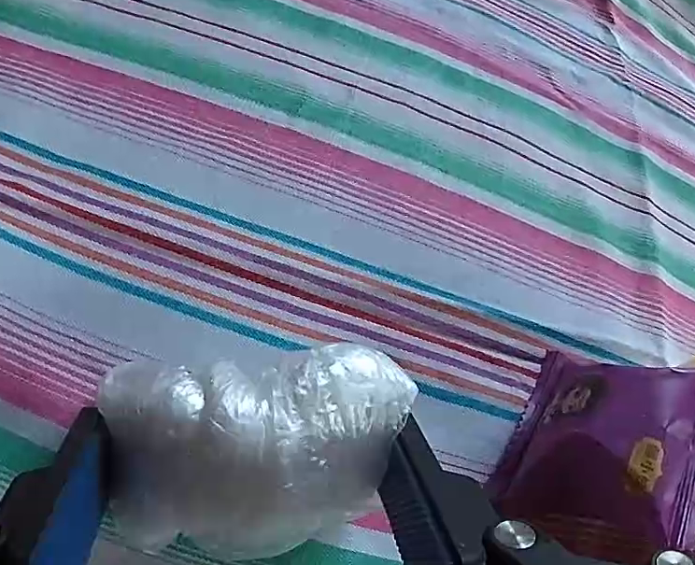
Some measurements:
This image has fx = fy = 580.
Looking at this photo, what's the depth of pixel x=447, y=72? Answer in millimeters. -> Approx. 217 mm
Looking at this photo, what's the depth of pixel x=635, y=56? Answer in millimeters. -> Approx. 273 mm
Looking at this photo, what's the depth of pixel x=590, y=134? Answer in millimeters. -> Approx. 229 mm
